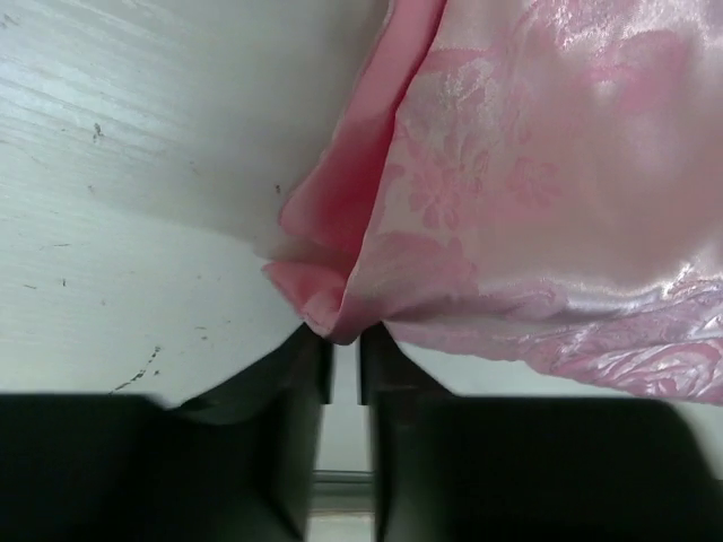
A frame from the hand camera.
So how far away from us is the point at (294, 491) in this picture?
98 millimeters.
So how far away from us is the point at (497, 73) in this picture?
129 millimeters.
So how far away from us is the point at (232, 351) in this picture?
186 millimeters.
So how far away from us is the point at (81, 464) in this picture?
32 millimeters.
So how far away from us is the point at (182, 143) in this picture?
126 millimeters.
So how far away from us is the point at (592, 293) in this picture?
177 millimeters.
